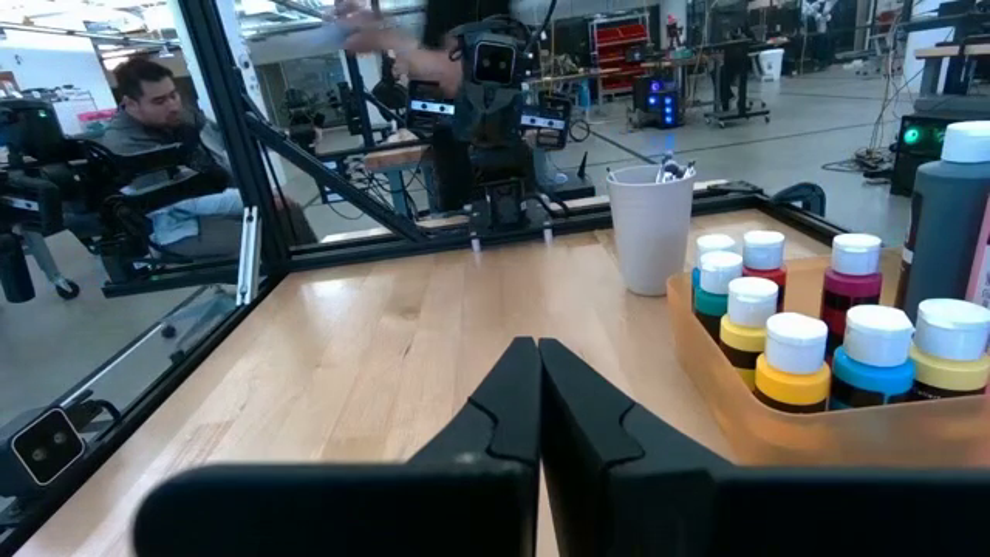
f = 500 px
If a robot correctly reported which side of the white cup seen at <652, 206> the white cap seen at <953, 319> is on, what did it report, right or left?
right
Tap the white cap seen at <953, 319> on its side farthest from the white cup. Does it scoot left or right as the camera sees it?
left
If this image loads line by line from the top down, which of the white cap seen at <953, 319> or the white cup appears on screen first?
the white cup
